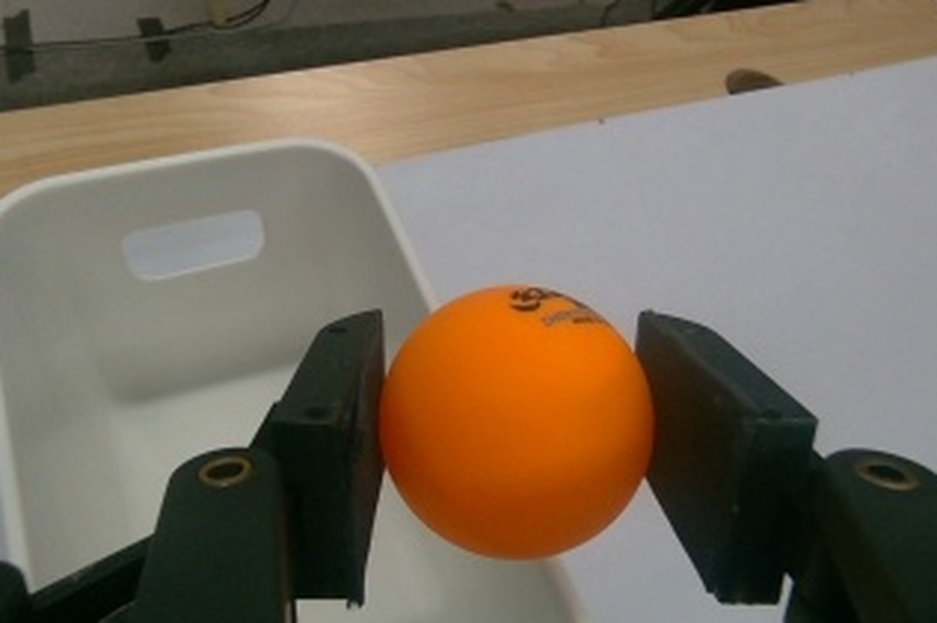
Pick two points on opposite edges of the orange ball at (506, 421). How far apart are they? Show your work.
Real span ≈ 3.9 cm
Edge pixels: (381, 421), (653, 421)
Span in pixels = 653 - 381 = 272 px
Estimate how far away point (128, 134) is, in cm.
32.6
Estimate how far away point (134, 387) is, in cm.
22.5
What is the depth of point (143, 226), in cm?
17.8
